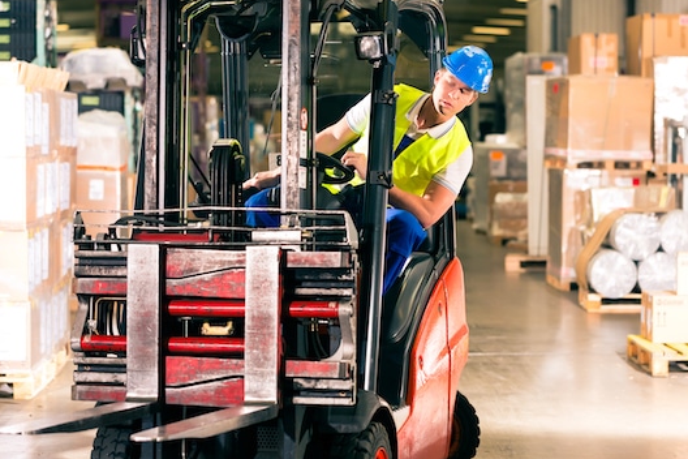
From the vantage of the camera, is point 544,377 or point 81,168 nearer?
point 544,377

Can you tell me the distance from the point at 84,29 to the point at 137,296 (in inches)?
1123

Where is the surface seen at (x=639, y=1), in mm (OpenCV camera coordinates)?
(3904, -3008, 17454)

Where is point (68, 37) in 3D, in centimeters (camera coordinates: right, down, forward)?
(-672, -468, 3211)

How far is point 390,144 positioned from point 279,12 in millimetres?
681

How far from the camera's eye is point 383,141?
4.52 meters

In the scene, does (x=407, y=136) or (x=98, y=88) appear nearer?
(x=407, y=136)

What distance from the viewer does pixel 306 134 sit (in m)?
4.19

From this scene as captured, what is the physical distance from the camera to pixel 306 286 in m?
3.84

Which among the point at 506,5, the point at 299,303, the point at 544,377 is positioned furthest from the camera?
the point at 506,5

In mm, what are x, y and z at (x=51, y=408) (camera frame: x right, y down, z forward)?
(-1587, 972, 7155)

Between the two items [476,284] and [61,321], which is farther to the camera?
[476,284]

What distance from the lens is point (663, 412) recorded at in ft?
23.6

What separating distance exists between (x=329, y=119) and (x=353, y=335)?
1.57 meters

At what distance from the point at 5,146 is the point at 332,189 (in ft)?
9.64

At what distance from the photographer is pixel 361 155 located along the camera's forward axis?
4.61 m

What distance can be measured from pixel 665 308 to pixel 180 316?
5239 mm

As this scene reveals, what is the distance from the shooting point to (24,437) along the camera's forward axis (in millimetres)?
6581

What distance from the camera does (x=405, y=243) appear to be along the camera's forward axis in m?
4.90

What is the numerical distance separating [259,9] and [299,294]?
1.35 meters

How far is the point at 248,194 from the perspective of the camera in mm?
4924

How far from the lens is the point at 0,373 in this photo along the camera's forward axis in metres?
7.36

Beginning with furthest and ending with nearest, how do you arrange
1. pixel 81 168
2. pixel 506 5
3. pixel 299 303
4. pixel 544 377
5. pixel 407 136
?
pixel 506 5
pixel 81 168
pixel 544 377
pixel 407 136
pixel 299 303
